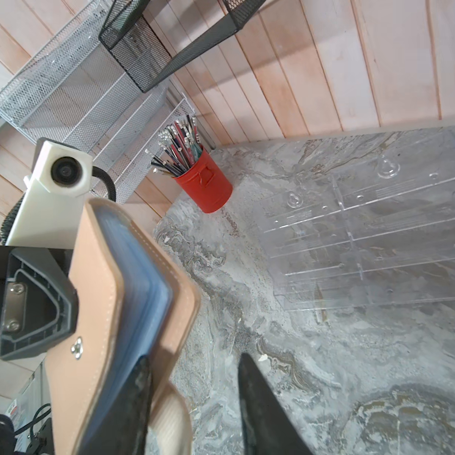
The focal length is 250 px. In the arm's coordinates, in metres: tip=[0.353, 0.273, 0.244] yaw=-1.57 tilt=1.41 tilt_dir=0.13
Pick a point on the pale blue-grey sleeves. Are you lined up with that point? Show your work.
Pale blue-grey sleeves: pixel (146, 287)
Spot straight below the gripper: (197, 369)
Error right in the image ≈ -0.003 m
Error up in the image ≈ 0.019 m
Image right, in the arm's axes = (cos(yaw), sin(yaw)) = (cos(-1.57), sin(-1.57)) = (0.001, -1.000)
Image up, in the arm's axes = (-sin(yaw), cos(yaw)) = (1.000, 0.001)
Move = error right · image right + error up · image up = -0.003 · (0.001, -1.000) + 0.019 · (1.000, 0.001) = (0.019, 0.003) m
New position = tip + move = (0.353, 0.273) + (0.019, 0.003) = (0.372, 0.276) m
Length of the move = √(0.019² + 0.003²) = 0.019 m
Lined up (within 0.02 m)? 0.019 < 0.02, so yes
